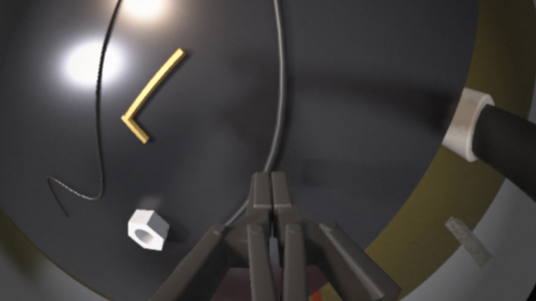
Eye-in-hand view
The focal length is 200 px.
| Gripper-view vertical move to the hex key | up |
| the nut lateral offset from jaws (centimetres; use signs: + is right) | -10.9 |
| the hex key along-axis distance ahead of gripper (centimetres) | 2.1 |
